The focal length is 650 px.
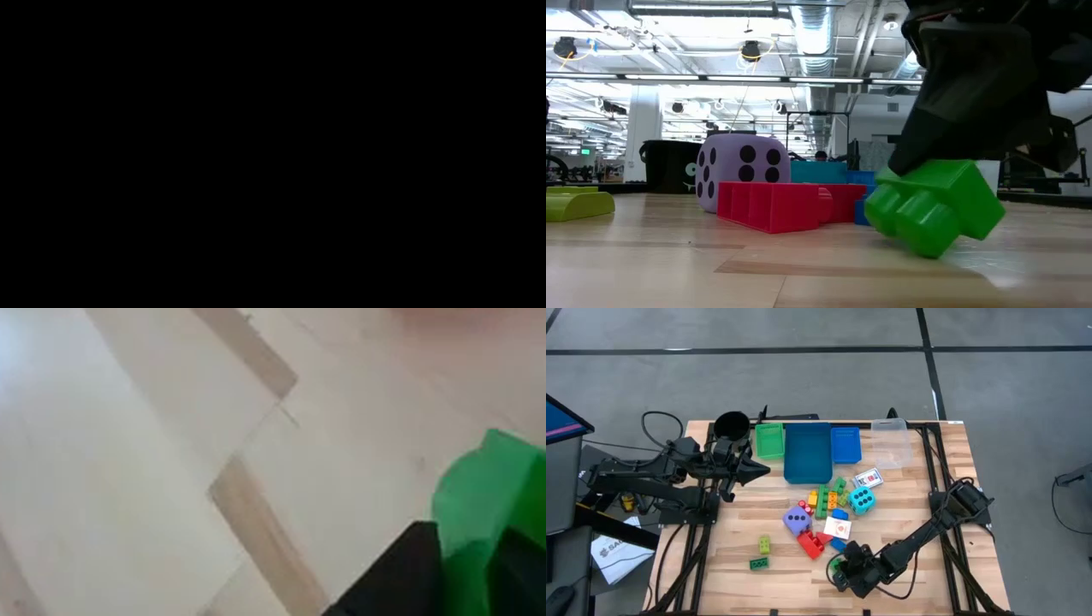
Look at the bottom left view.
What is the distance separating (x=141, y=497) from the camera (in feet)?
0.70

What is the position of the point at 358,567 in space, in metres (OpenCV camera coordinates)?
(0.022, 0.026, 0.161)

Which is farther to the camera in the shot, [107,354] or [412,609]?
[107,354]

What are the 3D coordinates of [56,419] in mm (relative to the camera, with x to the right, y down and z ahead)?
(-75, -15, 249)

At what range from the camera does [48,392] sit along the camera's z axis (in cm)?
25.5

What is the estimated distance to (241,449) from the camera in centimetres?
19.2

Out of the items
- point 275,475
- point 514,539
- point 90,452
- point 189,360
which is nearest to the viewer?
point 514,539

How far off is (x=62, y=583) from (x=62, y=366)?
0.08 m

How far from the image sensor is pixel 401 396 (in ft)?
0.53

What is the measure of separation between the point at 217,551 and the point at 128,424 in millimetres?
60

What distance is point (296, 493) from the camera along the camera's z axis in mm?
177

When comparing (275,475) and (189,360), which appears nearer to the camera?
(275,475)

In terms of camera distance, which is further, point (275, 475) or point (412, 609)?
point (275, 475)

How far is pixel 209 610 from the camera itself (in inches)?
7.43

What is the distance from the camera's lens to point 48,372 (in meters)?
0.26

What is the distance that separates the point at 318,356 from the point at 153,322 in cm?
7.1

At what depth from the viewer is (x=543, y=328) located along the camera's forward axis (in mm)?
140

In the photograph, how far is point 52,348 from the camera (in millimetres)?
259

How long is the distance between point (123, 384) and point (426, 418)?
0.11 m

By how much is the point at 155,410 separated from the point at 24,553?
7.3 centimetres

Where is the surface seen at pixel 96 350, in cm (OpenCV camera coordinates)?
(-6.0, -3.9, 24.3)

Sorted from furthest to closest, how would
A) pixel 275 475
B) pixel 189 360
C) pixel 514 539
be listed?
pixel 189 360, pixel 275 475, pixel 514 539
